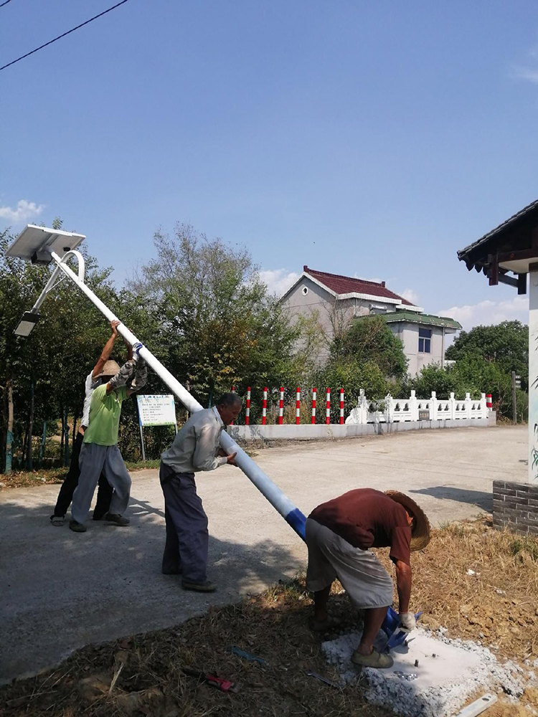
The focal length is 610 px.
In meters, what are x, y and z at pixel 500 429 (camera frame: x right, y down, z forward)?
(9.09, 2.81, 23.83)

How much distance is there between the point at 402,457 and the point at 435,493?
440 centimetres

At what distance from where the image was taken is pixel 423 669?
12.4ft

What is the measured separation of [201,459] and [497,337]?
1853 inches

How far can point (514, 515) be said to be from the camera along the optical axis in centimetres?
689

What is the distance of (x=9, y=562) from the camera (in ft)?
18.2

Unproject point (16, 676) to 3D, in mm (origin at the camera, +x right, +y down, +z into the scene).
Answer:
(-1467, 1846, 3518)

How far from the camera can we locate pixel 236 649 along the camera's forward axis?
12.8 ft

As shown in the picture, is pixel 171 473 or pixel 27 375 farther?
pixel 27 375

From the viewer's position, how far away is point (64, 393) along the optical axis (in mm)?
11469

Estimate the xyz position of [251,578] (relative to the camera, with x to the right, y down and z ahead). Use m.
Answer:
(-0.16, 1.95, 5.35)

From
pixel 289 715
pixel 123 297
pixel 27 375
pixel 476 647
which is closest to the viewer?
pixel 289 715

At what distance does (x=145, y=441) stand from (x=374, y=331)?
60.1ft

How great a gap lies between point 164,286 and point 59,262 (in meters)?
16.0

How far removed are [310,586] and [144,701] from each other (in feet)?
4.46

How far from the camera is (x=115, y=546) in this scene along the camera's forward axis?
6117mm

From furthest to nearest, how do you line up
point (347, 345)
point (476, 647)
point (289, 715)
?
point (347, 345) → point (476, 647) → point (289, 715)

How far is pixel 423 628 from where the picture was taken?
4406 mm

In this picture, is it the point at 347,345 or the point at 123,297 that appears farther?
the point at 347,345

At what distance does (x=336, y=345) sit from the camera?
30.2 meters

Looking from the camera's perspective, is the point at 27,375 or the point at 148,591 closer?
the point at 148,591

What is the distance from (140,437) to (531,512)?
25.9ft

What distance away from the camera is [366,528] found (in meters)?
3.87
